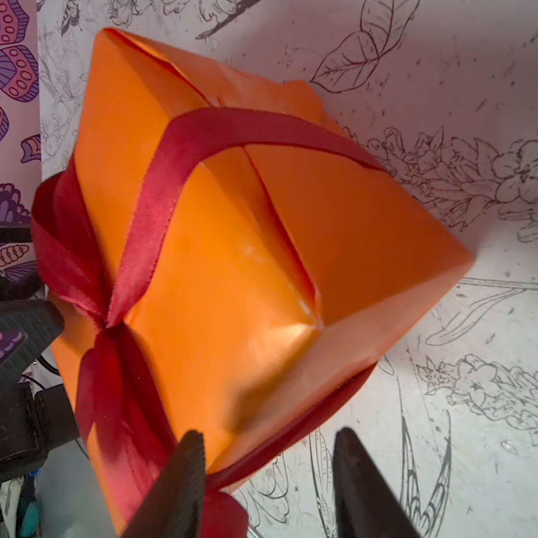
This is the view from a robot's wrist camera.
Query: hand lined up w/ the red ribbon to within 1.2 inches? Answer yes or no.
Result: No.
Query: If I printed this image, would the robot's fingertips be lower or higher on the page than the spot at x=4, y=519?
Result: Higher.
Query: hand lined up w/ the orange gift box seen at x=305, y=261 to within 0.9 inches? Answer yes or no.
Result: No.
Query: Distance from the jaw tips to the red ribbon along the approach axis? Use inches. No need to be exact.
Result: 1
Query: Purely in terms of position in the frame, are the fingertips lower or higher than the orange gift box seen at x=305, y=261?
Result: Lower.
